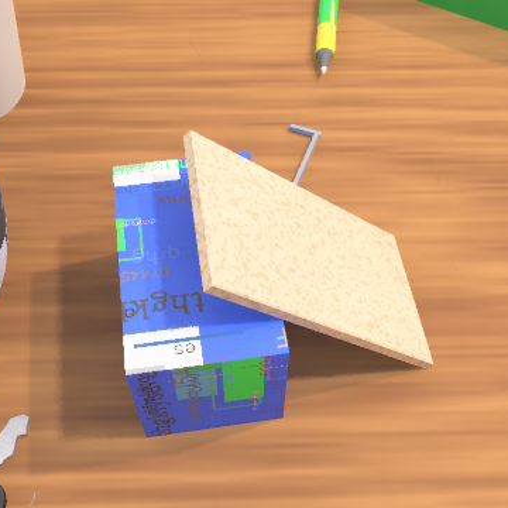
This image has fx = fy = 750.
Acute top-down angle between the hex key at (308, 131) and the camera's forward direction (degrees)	20 deg
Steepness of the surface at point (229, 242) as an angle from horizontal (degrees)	44 deg
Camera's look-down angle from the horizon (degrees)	56 deg
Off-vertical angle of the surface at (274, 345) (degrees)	90 deg
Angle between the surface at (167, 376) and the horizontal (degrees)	89 deg
